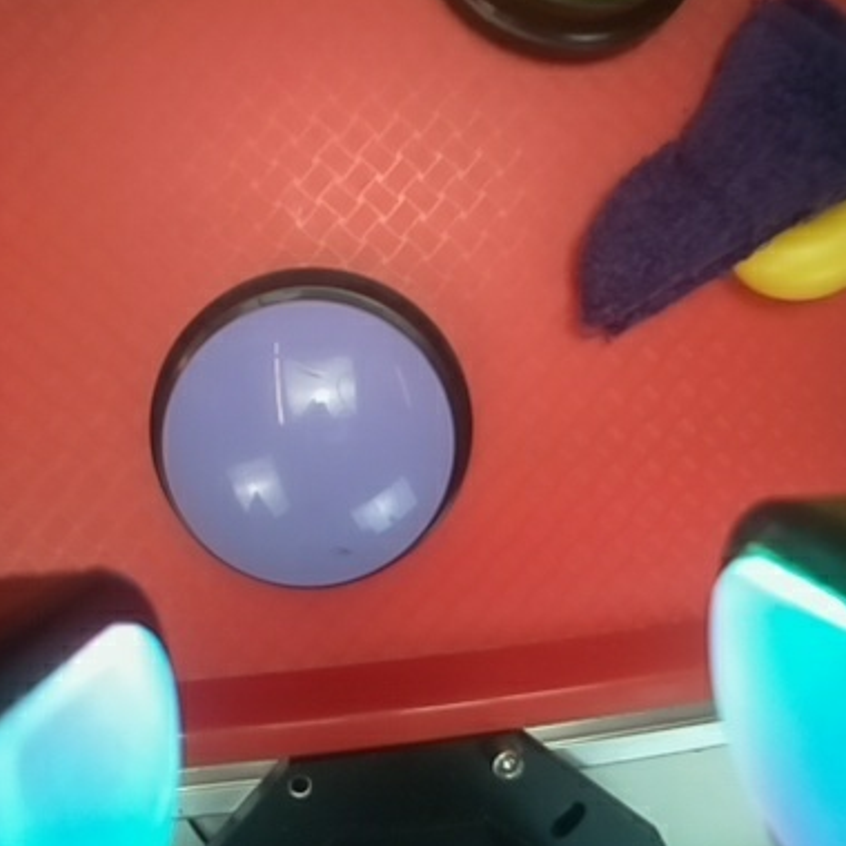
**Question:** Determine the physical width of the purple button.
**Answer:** Close to 8.0 centimeters.

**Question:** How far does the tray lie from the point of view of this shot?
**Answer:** It's 19.5 centimeters away.

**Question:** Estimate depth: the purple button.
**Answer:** Somewhere near 17.8 centimeters.

